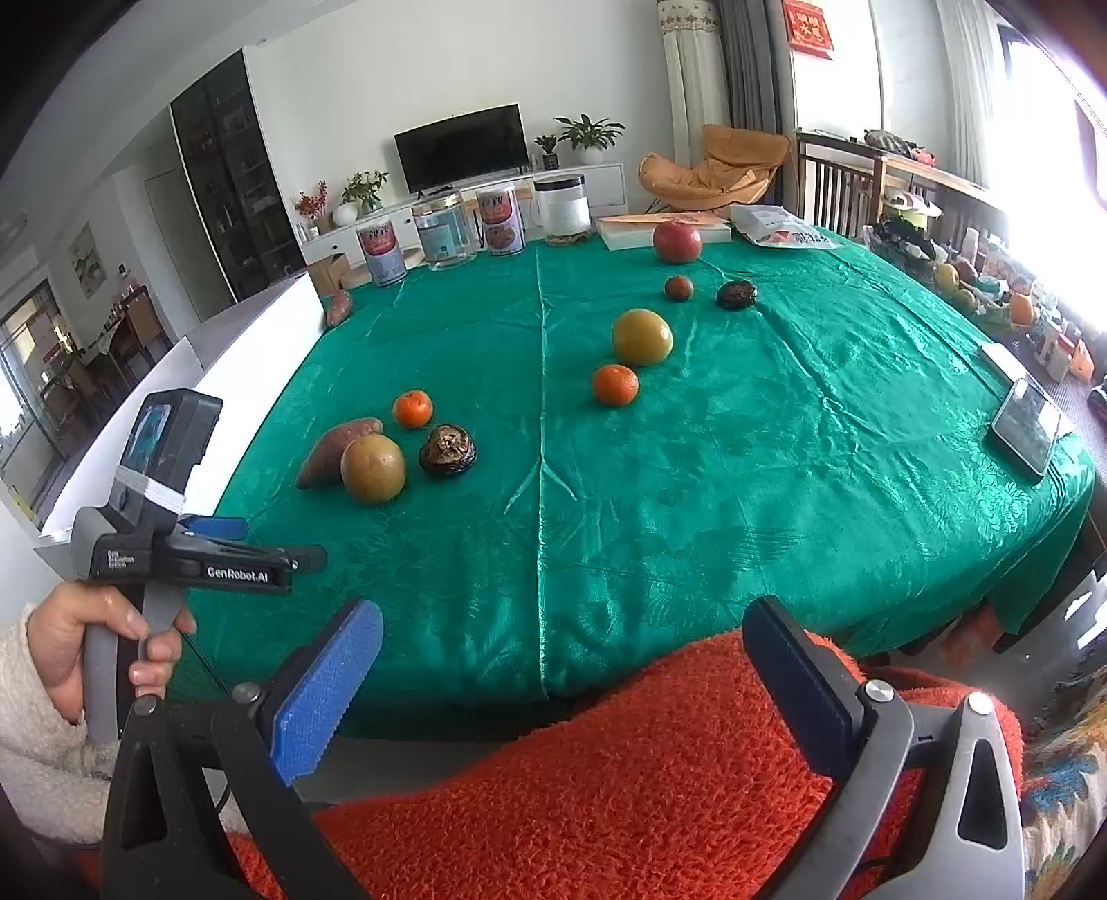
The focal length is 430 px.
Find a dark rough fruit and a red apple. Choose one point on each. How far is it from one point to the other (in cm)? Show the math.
Dark rough fruit: at (447, 451), depth ≈ 28.2 cm
Red apple: at (678, 241), depth ≈ 49.1 cm
Difference across the image ≈ 37.6 cm
Depth difference = 49.1 - 28.2 = 20.9 cm
Total distance = √(difference across the image² + depth difference²) = √(37.6² + 20.9²) = 43.0 cm
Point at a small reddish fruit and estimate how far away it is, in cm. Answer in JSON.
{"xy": [678, 289], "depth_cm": 42.5}
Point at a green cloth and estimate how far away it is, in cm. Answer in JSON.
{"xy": [804, 454], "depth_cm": 26.2}
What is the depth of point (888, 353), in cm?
33.1
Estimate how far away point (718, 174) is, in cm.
178.3
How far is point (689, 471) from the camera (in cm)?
26.7
